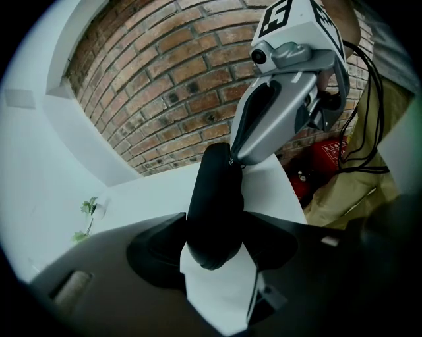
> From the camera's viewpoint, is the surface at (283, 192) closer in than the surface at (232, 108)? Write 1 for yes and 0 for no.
1
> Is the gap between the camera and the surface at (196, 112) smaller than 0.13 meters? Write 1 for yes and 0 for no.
0
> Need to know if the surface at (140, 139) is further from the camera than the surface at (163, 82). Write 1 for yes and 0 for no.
1
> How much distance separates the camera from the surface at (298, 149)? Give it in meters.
From the viewpoint of this photo, the surface at (298, 149) is 0.378 meters away.
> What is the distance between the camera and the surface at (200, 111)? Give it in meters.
In camera coordinates, the surface at (200, 111) has a depth of 0.323 meters.
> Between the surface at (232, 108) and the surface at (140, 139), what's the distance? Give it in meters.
The Euclidean distance from the surface at (232, 108) to the surface at (140, 139) measures 0.419 meters.
